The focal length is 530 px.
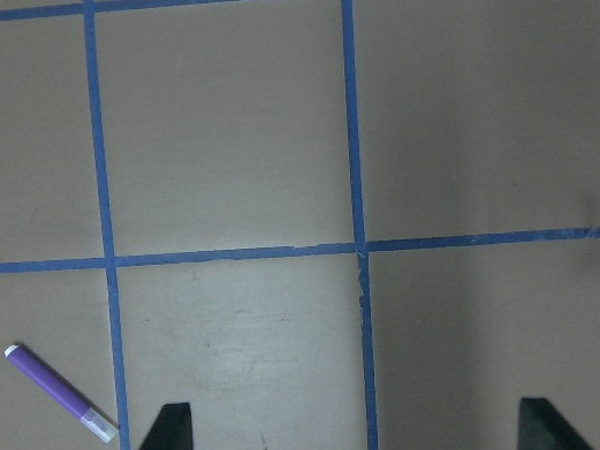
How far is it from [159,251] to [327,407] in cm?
22.0

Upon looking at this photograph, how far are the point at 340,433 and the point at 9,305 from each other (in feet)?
1.130

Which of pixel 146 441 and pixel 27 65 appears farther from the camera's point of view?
pixel 27 65

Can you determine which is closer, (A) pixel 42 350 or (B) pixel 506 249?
(B) pixel 506 249

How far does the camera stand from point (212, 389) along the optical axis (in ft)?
1.707

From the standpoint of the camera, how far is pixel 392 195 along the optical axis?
1.626ft

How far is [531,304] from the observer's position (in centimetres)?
49.5

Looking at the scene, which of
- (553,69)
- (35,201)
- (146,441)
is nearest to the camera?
(146,441)

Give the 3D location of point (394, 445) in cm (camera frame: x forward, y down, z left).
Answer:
(51.3, 21.2, -9.1)

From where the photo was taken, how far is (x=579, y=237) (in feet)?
1.599

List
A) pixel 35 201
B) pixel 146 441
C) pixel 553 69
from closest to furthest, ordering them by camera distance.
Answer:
pixel 146 441 → pixel 553 69 → pixel 35 201

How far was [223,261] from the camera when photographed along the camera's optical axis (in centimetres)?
51.0

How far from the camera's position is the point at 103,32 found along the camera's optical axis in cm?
50.2

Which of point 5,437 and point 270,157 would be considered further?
point 5,437

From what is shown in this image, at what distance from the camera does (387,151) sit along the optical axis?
1.618 feet

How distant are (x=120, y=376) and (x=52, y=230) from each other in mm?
156

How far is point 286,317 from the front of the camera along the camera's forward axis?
51.0 centimetres

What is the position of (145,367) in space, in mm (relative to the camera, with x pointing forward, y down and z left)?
(523, 139, 150)

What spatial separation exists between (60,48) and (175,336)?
294 mm

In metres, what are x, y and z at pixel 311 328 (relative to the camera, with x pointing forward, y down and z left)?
(0.510, 0.099, -0.011)

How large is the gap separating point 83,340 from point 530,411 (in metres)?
0.477

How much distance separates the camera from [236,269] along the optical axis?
51.0 centimetres

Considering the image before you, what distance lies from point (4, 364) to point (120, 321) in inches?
4.96
